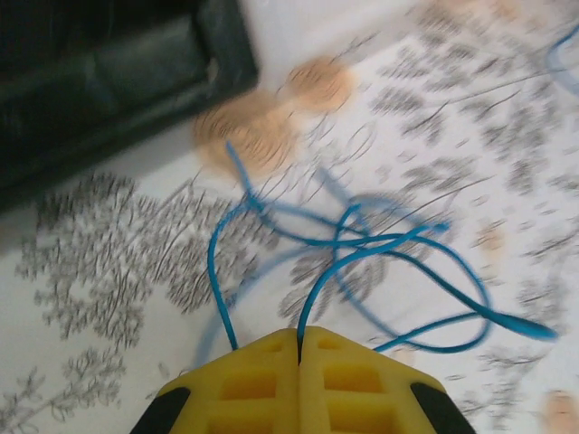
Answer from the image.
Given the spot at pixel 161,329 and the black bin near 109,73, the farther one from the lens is the spot at pixel 161,329.
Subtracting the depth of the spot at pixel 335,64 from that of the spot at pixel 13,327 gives -50 millimetres.
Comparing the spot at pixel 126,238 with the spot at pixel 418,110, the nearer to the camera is the spot at pixel 126,238.
